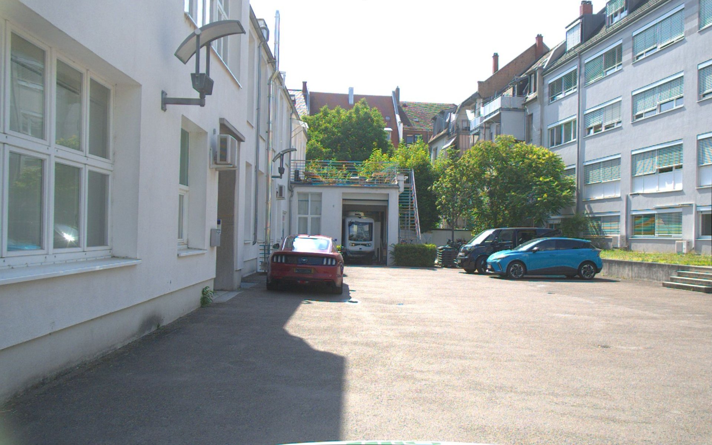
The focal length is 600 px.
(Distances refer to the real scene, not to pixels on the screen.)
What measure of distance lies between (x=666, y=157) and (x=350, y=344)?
2670cm

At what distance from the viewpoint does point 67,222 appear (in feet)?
22.7

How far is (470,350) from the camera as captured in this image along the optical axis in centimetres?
789

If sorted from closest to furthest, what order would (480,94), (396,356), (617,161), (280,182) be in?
(396,356)
(280,182)
(617,161)
(480,94)

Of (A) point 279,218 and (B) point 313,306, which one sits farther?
(A) point 279,218

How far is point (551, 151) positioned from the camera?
4216cm

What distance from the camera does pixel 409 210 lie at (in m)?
40.1

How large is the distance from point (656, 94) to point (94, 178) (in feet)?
97.3

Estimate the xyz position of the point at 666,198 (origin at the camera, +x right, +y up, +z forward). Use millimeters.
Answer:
(14891, 936, 29253)

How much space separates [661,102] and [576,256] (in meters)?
12.5

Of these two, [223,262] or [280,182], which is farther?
[280,182]

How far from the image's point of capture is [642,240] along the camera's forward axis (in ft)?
103

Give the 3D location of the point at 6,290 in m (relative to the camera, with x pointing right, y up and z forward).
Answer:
(-2.77, -0.53, 4.67)

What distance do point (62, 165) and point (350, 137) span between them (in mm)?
55910

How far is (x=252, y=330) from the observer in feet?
29.1

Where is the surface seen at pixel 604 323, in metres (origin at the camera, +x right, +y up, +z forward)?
(4.38, -1.81, 10.83)

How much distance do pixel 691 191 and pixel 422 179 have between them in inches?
734

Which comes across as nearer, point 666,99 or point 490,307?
point 490,307

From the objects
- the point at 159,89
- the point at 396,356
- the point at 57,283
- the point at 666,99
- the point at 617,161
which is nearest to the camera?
the point at 57,283

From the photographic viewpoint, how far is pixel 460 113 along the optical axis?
61068 mm

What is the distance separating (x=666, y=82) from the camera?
29.6 meters

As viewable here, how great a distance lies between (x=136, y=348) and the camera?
7339 millimetres

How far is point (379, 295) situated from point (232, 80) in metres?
6.04
